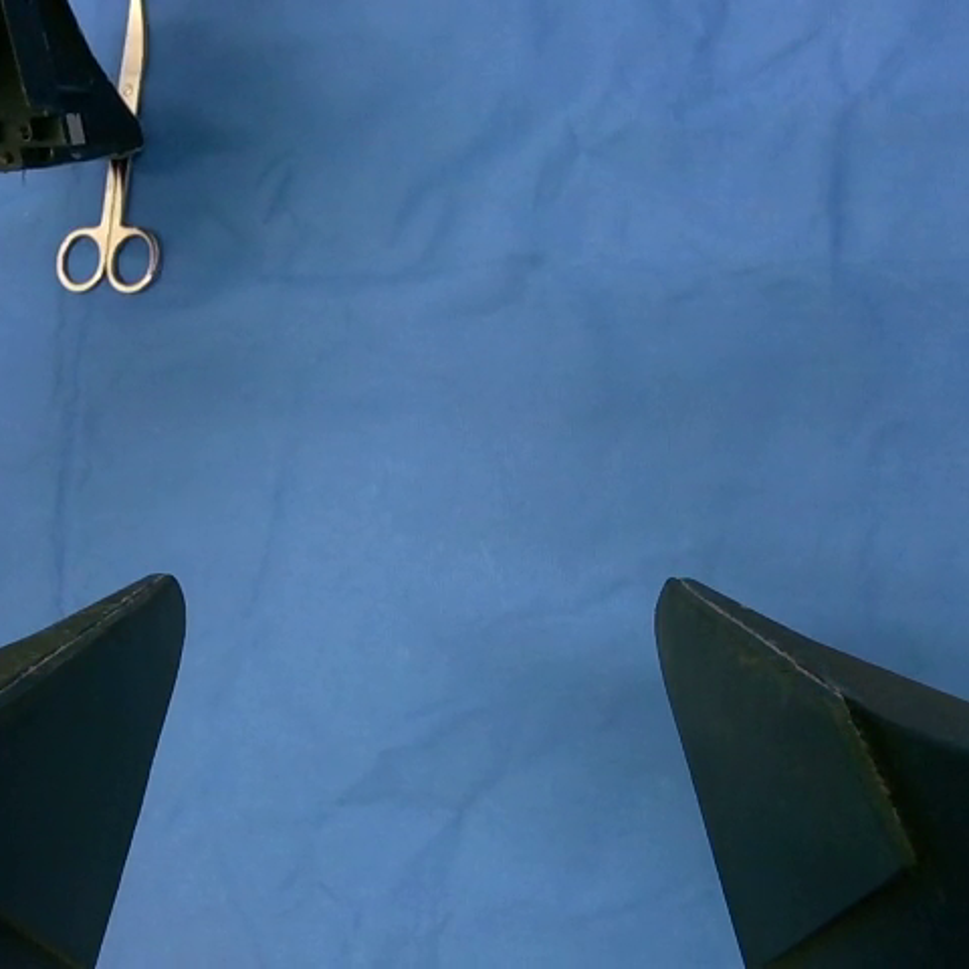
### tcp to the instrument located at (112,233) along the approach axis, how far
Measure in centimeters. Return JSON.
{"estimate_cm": 21.9}

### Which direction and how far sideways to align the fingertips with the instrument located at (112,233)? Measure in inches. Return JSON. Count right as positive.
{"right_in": -5.1}

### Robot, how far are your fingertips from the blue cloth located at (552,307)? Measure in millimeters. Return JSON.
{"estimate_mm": 174}

